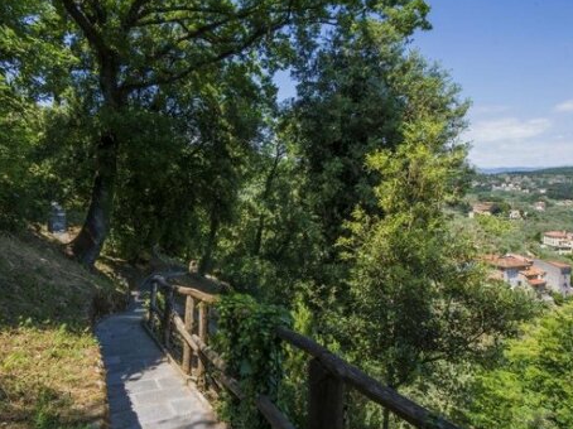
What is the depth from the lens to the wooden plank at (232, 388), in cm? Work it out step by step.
Opposite edges: (219, 374), (244, 397)
Physical size parallel to the image plane ≈ 31.9 cm
Size in pixels = √((244 - 219)² + (397 - 374)²) = 34 px
Focal length ≈ 400 px
Depth = focal length · physical size / size in pixels = 400 · 31.9 / 34 = 375.3 cm
